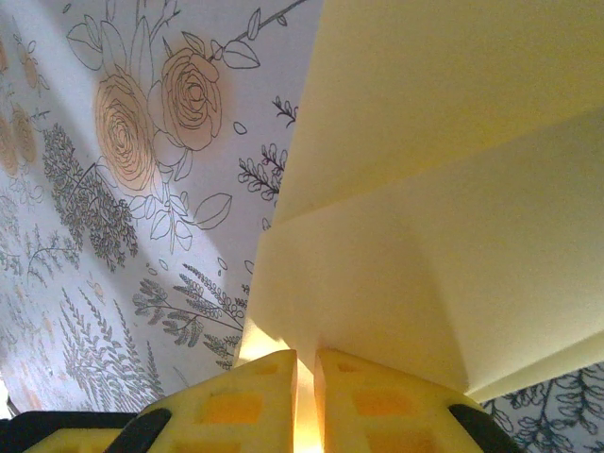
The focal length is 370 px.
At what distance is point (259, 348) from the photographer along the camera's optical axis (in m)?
0.107

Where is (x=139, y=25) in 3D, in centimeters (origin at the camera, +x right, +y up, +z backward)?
(-4.7, 5.7, -10.4)

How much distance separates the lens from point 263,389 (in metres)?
0.070

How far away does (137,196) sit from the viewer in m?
0.130

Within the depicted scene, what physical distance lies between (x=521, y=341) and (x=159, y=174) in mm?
106

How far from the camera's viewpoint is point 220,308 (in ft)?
0.379

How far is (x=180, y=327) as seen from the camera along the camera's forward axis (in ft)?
0.447

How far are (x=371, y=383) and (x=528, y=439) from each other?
0.094 ft

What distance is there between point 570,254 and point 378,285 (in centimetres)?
3.3

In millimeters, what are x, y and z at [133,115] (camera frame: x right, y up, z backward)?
(-55, 36, -118)

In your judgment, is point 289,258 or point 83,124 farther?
point 83,124

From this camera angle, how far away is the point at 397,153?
66 mm

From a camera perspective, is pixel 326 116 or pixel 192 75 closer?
pixel 326 116

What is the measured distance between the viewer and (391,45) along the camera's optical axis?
6.2cm

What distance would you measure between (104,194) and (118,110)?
40 mm

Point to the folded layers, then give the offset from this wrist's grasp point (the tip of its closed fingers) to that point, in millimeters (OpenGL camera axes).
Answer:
(425,236), offset (21, 34, 26)

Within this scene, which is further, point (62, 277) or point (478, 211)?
point (62, 277)

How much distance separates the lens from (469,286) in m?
0.064
